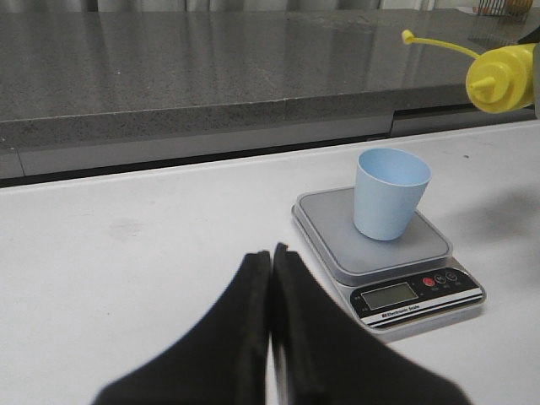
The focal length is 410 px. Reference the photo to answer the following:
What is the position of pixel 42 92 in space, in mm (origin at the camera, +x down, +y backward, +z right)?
(-130, -594, -325)

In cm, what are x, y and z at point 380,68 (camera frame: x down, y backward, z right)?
(-21.6, -78.2, 20.6)

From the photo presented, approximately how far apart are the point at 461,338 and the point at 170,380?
41.6cm

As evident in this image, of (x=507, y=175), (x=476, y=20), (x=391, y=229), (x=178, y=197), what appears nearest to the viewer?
(x=391, y=229)

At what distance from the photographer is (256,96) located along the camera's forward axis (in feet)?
2.069

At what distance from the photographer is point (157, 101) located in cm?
59.1

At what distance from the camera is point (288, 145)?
0.696m

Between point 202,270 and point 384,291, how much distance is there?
0.195 m

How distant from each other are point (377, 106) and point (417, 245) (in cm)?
31.1

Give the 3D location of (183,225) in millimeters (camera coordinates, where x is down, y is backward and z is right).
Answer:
(53, -520, -110)

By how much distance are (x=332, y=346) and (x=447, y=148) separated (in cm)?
73.7

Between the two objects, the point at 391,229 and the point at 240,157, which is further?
the point at 240,157

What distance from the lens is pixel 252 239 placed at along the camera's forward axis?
507 mm

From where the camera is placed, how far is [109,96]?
59.6cm

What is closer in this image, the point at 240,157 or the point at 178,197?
the point at 178,197

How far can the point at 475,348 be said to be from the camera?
15.63 inches

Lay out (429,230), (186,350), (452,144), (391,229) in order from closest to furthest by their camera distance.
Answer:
(186,350), (391,229), (429,230), (452,144)

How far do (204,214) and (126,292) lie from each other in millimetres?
147

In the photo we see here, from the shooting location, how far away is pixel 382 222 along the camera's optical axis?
1.450ft

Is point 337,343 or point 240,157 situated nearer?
point 337,343

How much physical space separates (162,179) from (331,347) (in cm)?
55.8

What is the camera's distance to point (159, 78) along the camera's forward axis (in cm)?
66.9

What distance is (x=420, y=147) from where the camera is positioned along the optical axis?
2.421ft
